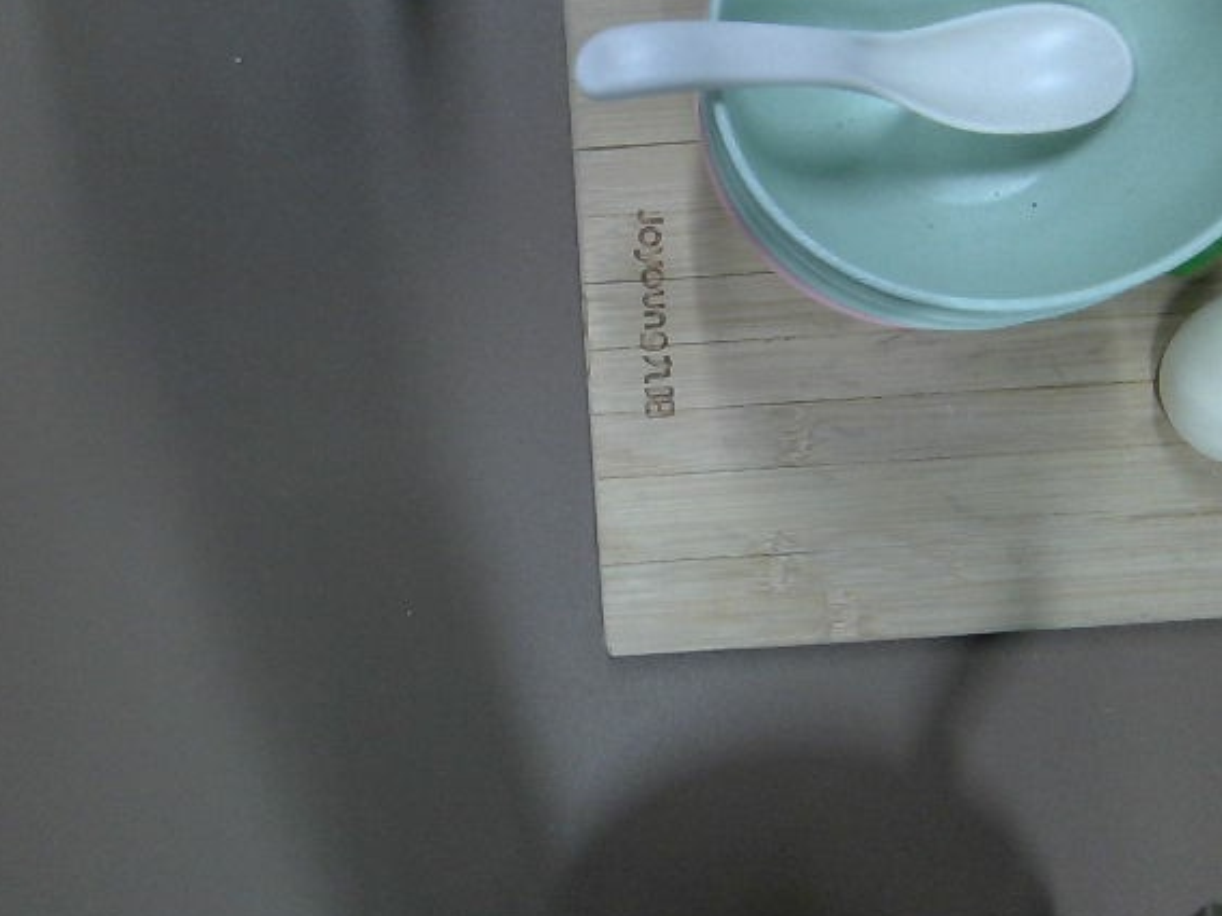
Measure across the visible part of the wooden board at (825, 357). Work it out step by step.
Actual span ~ 19.9 cm
Opposite edges: (589, 372), (1168, 337)
Span in the image = sqrt((1168 - 589)**2 + (372 - 337)**2) = 580 px
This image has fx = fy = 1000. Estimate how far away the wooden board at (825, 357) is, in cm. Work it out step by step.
Depth = focal length * actual span / span in the image = 1000 * 19.9 / 580 = 34.3 cm
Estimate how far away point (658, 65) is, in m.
0.236
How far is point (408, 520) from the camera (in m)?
0.362
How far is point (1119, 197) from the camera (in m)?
0.256
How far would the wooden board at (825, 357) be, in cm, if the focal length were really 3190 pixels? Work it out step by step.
Depth = focal length * actual span / span in the image = 3190 * 19.9 / 580 = 109.4 cm
